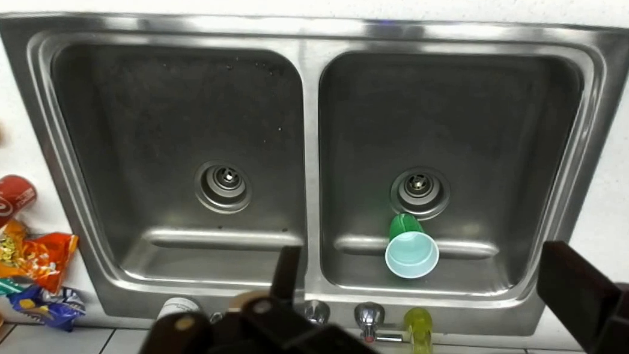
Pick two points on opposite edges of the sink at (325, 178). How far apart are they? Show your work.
True size ≈ 83.3 cm
Edges: (49, 170), (587, 187)
Apparent size = √((587 - 49)² + (187 - 170)²) = 538 px
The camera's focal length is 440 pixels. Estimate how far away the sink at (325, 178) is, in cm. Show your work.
Depth = focal length · true size / apparent size = 440 · 83.3 / 538 = 68.1 cm
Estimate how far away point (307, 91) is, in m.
0.609
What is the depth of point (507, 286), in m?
0.799
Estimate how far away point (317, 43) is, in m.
0.575
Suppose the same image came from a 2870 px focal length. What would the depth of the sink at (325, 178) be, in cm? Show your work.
Depth = focal length · true size / apparent size = 2870 · 83.3 / 538 = 444.4 cm
